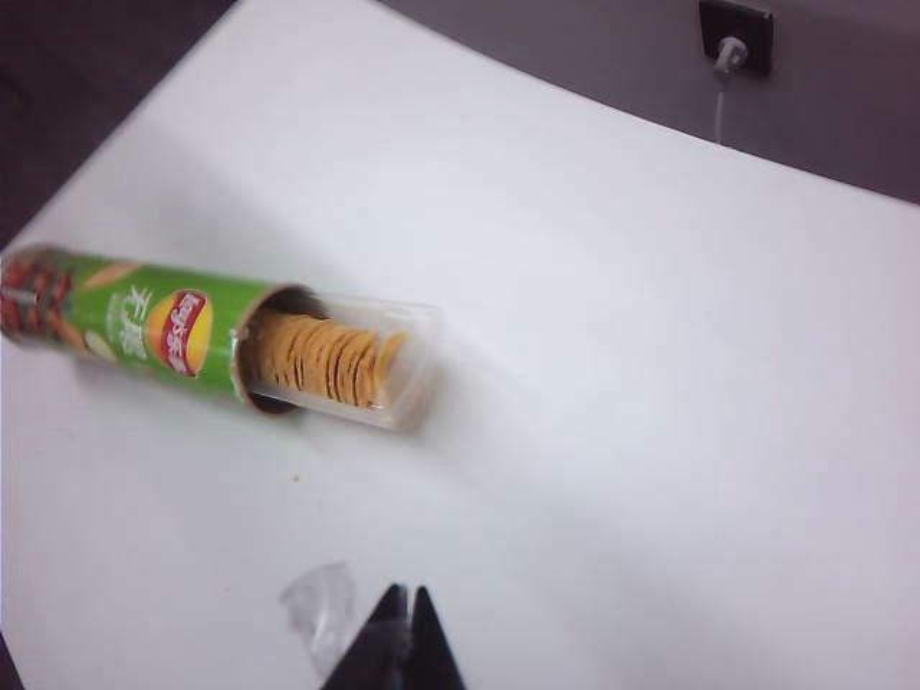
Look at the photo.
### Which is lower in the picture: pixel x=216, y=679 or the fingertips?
Pixel x=216, y=679.

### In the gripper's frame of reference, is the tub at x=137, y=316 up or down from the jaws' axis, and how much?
Down by 8.0 cm.

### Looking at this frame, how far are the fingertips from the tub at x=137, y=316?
28.7 cm.

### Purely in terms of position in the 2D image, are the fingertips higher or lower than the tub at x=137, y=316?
Lower.

